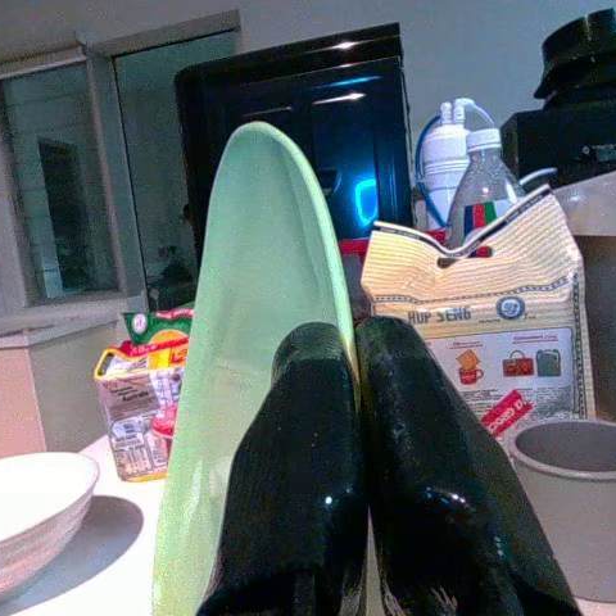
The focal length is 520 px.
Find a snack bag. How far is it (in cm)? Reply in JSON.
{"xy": [498, 317], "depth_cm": 35.5}
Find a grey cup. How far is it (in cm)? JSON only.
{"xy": [589, 474], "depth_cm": 28.2}
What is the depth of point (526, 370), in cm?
35.7
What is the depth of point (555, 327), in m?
0.345
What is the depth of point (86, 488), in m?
0.376
